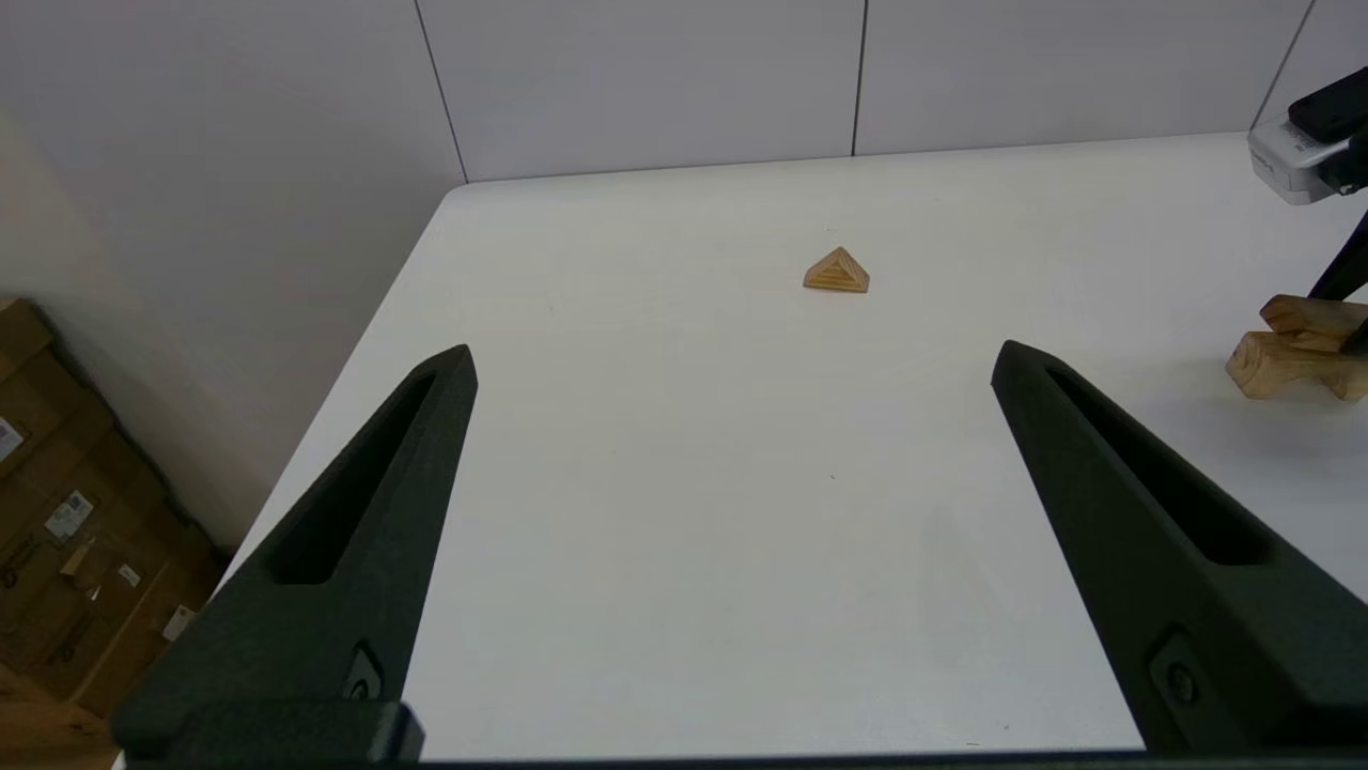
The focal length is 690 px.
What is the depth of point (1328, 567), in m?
0.318
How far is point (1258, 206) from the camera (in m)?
0.581
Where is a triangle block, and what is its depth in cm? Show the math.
Position in the image: (838, 274)
Endpoints: (813, 266), (865, 271)
Span in the image = sqrt((865 - 813)**2 + (271 - 266)**2) = 52 px
True span ~ 3.9 cm
Depth = focal length * true span / span in the image = 690 * 3.9 / 52 = 51.8 cm
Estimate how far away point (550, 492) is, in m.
0.384
